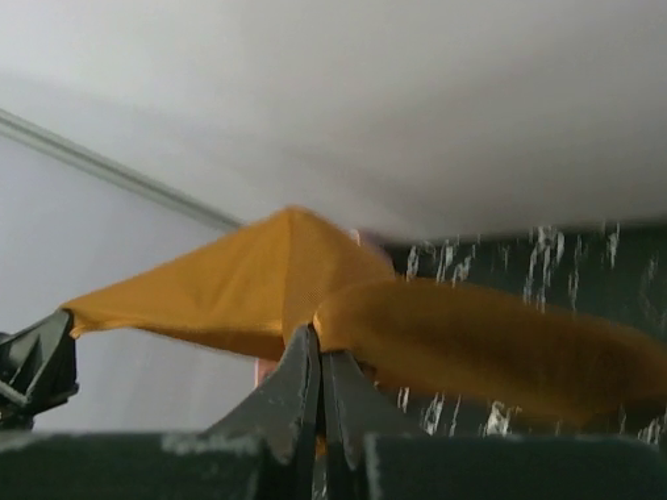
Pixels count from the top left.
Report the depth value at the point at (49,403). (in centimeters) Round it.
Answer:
44 centimeters or so.
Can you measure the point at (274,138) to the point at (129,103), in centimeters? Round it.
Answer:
About 19 centimeters apart.
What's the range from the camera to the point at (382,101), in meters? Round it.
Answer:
About 0.48 meters.
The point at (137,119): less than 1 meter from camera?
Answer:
Yes
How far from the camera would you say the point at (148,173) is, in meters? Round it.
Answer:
The point at (148,173) sits about 0.87 meters away.
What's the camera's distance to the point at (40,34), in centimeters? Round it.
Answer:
Roughly 53 centimeters.
